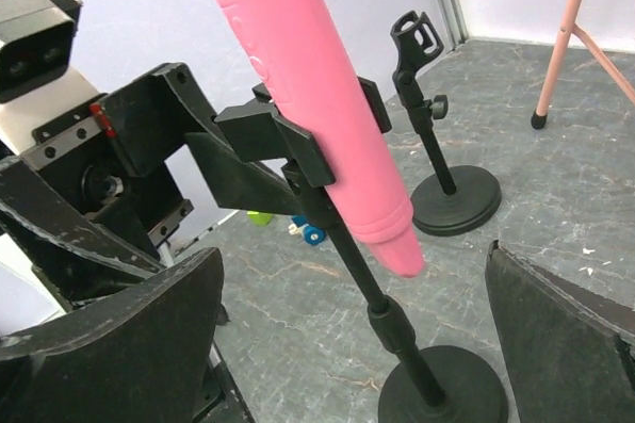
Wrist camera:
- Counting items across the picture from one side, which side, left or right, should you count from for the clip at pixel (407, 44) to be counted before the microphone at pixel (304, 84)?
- right
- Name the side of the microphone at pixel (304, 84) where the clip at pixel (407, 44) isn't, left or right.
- left
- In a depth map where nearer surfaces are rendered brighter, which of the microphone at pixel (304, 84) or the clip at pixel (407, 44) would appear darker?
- the clip
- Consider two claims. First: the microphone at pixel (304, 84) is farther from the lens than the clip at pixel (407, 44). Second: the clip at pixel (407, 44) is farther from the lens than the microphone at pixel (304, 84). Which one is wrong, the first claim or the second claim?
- the first claim
